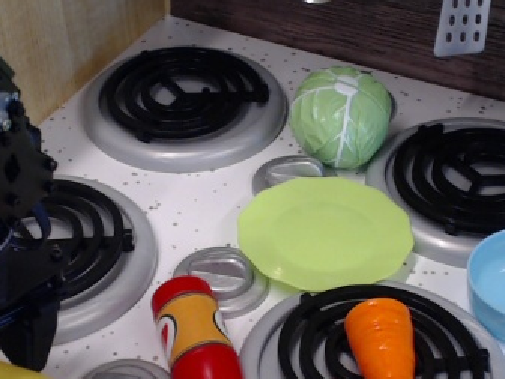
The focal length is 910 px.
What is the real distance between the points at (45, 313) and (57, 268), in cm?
2.2
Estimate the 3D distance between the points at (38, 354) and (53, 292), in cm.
3.8
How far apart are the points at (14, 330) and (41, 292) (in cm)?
3.6
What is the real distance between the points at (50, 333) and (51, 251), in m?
0.04
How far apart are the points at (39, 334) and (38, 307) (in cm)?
1.6
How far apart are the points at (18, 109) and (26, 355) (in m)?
0.17
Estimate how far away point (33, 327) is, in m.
0.42
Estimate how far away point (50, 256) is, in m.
0.41
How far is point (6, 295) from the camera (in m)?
0.39
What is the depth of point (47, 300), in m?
0.42
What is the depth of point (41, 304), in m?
0.41
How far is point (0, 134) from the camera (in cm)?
30.9
